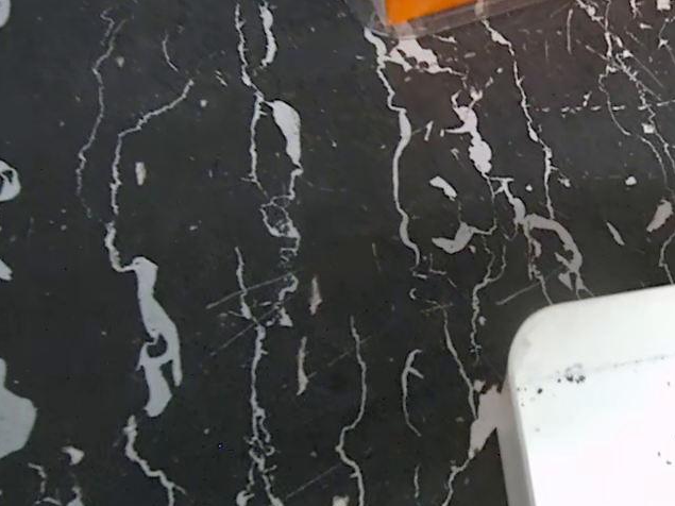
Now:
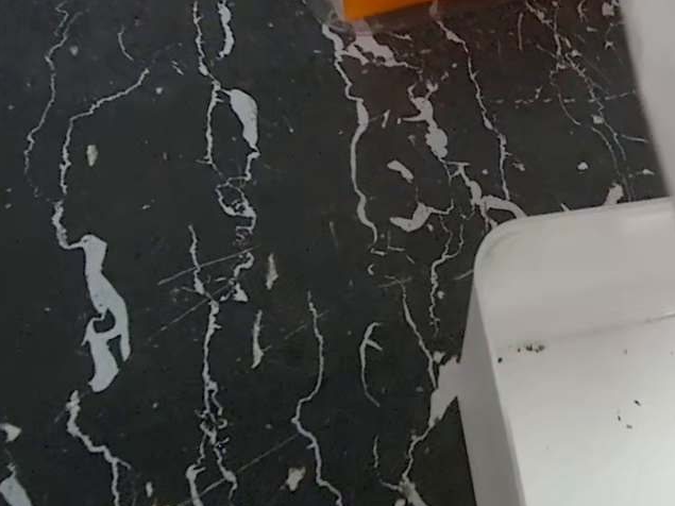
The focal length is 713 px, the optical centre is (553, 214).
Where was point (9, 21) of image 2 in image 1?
[56, 31]
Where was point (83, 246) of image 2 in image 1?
[135, 268]
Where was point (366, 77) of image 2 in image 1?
[408, 85]
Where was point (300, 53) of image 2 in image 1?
[342, 60]
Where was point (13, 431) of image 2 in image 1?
[76, 454]
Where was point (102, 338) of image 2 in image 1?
[155, 363]
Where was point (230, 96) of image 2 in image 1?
[273, 108]
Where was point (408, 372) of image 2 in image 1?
[448, 402]
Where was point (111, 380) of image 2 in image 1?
[164, 405]
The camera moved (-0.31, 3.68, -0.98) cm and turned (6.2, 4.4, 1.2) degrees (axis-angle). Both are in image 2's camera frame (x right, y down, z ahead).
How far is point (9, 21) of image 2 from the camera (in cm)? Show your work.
In image 1: (56, 31)
Lens distortion: small, but non-square pixels can throw off triangulation
Depth ~ 27.1 cm
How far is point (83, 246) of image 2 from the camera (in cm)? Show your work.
In image 1: (135, 268)
Lens distortion: small
With the camera's turn undone = (135, 268) rotated by (-6.2, -4.4, -1.2) degrees = (53, 361)
Disparity in y = 361 - 246 = 115 px
Pixels from centre = 361 - 214 = 147 px
Depth = (focal length * move down - pixels from centre * move ahead) / disparity = (713 * 3.68 - 147 * (-0.98)) / 115 = (2623.84 - (-144.06)) / 115 = 2767.9 / 115 = 24.1 cm
